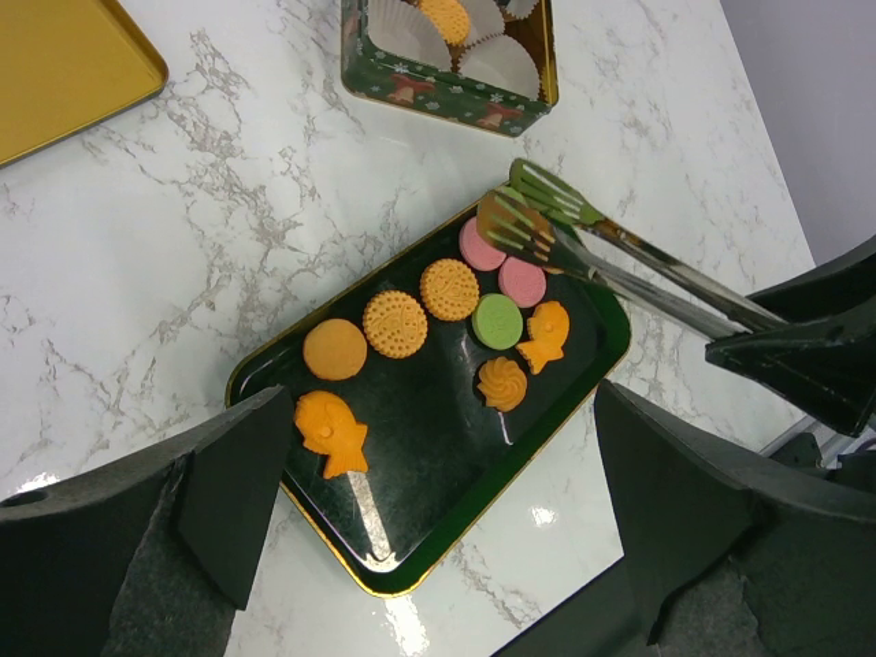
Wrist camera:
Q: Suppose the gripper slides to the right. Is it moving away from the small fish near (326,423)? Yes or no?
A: yes
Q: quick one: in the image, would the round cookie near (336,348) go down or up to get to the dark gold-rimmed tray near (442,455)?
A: down
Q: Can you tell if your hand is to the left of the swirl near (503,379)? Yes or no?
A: yes
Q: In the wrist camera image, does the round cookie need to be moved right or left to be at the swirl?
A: right
